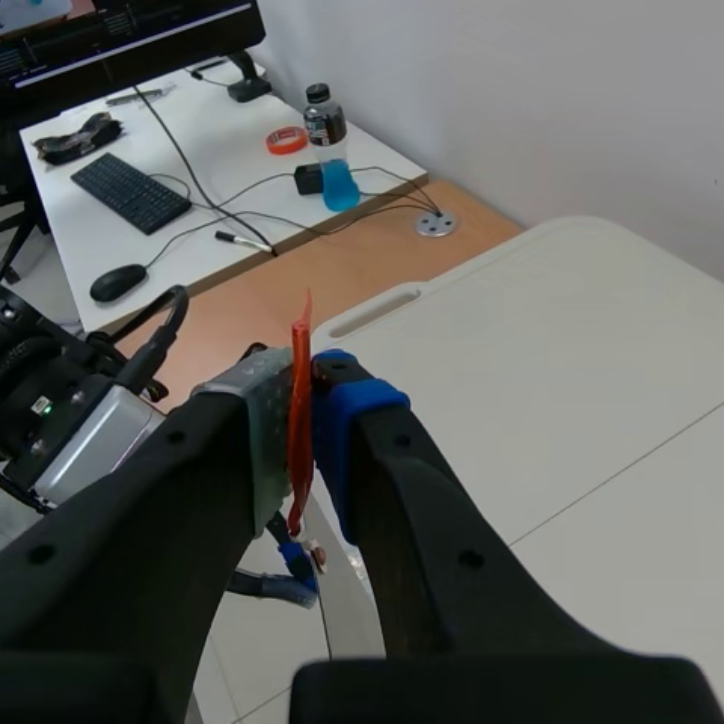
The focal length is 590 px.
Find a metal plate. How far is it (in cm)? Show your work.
Pixel: (432, 225)
Edges: (416, 226), (457, 222)
Apparent size = √((457 - 416)² + (226 - 222)²) = 41 px
True size ≈ 7.2 cm
Depth = focal length × true size / apparent size = 590 × 7.2 / 41 = 103.6 cm
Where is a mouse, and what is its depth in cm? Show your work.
Pixel: (116, 282)
Edges: (94, 297), (141, 266)
Apparent size = √((141 - 94)² + (297 - 266)²) = 56 px
True size ≈ 10.1 cm
Depth = focal length × true size / apparent size = 590 × 10.1 / 56 = 106.4 cm
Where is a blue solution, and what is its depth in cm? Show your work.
Pixel: (341, 192)
Edges: (339, 160), (342, 209)
Apparent size = √((342 - 339)² + (209 - 160)²) = 49 px
True size ≈ 9.1 cm
Depth = focal length × true size / apparent size = 590 × 9.1 / 49 = 109.6 cm
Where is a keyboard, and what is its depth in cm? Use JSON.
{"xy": [130, 192], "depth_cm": 128.9}
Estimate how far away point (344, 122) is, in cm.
102.3
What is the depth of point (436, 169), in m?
1.159
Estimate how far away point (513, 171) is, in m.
0.947
